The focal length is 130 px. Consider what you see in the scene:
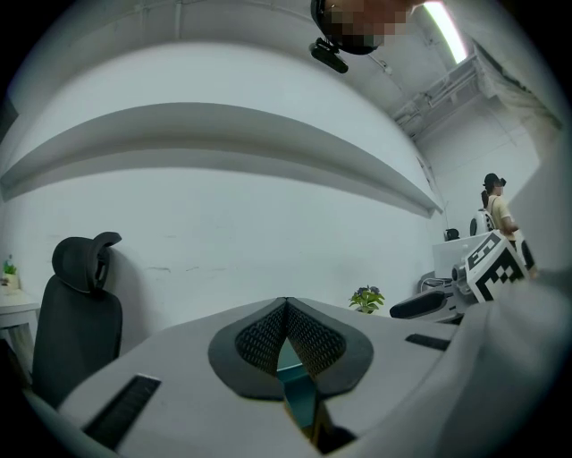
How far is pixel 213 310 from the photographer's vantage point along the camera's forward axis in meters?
0.334

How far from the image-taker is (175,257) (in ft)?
1.085

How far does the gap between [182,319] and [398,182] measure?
1.434m

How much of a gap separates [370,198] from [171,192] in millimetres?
993

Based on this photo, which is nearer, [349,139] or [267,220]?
[267,220]

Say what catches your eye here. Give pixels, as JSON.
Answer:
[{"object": "box", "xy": [297, 387]}]

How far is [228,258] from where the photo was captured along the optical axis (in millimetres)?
389

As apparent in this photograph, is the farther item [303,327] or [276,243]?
[276,243]

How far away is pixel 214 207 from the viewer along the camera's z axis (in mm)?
409

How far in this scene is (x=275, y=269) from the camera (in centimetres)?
43.4

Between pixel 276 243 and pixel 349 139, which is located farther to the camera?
pixel 349 139

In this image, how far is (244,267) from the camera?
1.316 ft

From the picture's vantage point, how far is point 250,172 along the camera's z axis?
48.8 centimetres

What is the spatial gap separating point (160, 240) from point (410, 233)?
1.565m

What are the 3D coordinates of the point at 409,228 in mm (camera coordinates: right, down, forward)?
(1072, -10, 926)

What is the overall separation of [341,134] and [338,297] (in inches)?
27.99

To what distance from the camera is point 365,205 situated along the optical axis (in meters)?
0.713

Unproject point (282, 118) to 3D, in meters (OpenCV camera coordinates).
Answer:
(-0.010, -0.404, 0.409)
